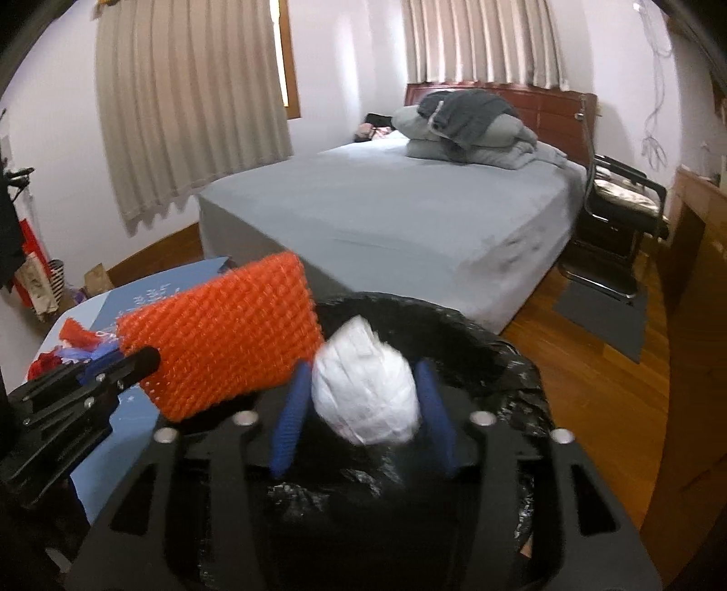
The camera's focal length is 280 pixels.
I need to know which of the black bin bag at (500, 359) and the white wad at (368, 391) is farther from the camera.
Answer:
the black bin bag
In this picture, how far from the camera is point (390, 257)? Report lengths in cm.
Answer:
50.6 cm
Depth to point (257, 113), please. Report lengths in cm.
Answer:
177.8 cm
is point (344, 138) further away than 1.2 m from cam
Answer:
yes
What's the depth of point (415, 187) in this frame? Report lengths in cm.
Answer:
84.5 cm
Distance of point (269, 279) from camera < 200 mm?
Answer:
yes
